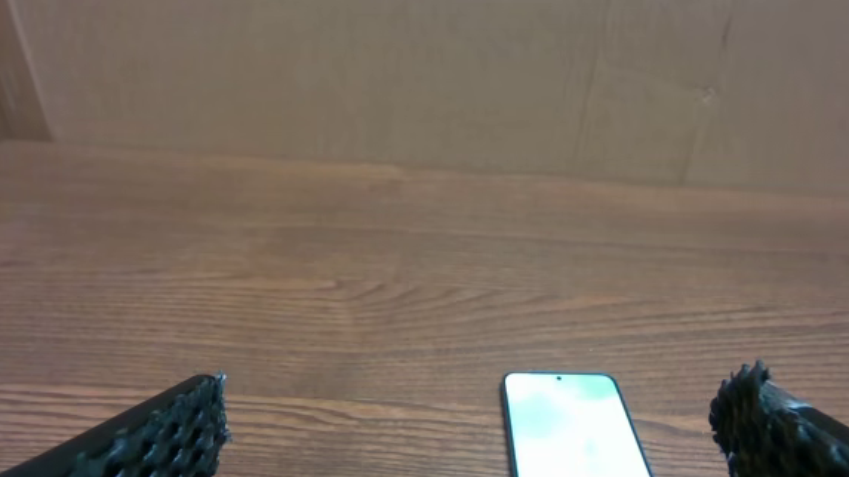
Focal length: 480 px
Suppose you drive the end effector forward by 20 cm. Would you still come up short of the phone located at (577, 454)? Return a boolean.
false
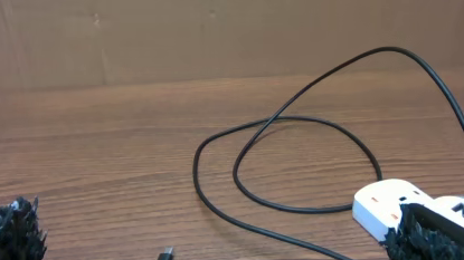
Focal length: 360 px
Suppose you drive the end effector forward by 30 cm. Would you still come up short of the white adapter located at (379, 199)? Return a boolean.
false
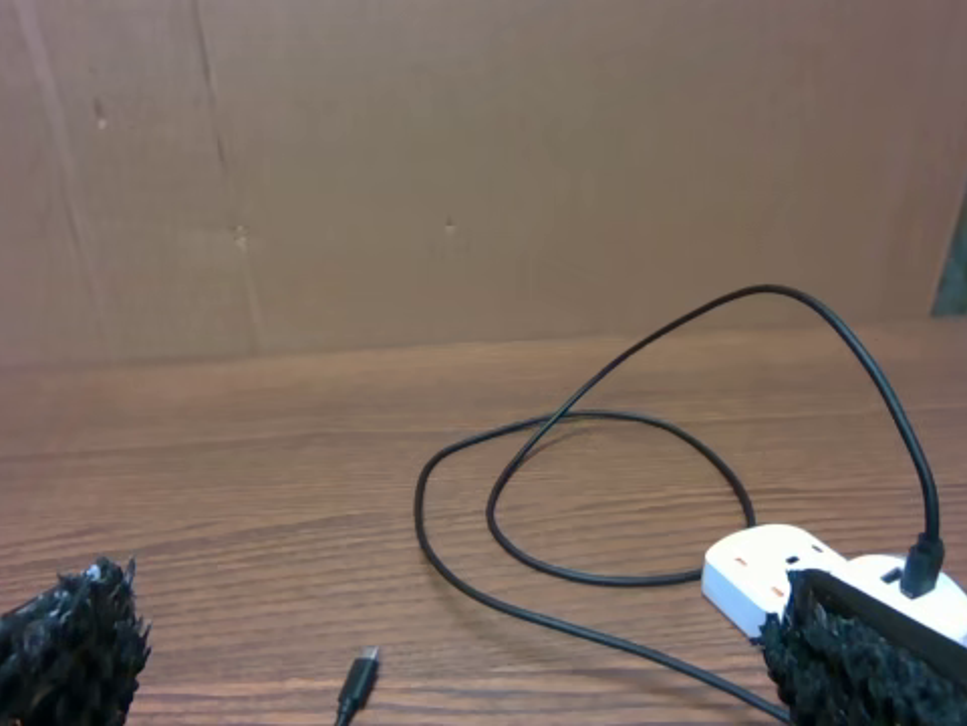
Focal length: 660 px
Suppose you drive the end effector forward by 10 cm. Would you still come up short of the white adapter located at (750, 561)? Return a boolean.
true
